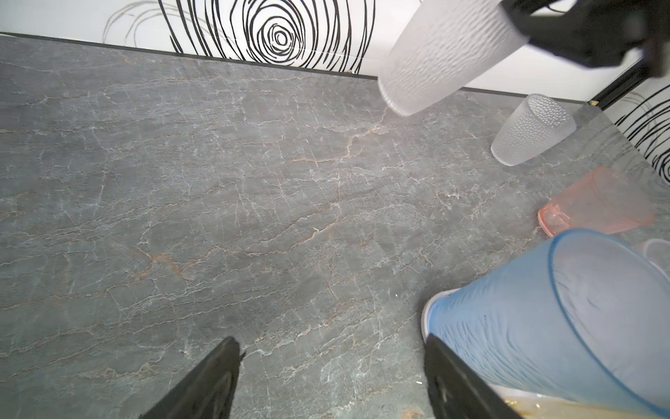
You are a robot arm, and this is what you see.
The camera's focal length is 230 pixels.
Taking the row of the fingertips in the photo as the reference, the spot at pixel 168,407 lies below it.
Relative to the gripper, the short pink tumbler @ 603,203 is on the right.
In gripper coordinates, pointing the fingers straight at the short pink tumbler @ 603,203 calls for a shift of 308 millimeters right and 21 millimeters down.
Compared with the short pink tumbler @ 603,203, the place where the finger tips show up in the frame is lower.
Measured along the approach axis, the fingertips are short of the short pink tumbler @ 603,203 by 175 millimeters.
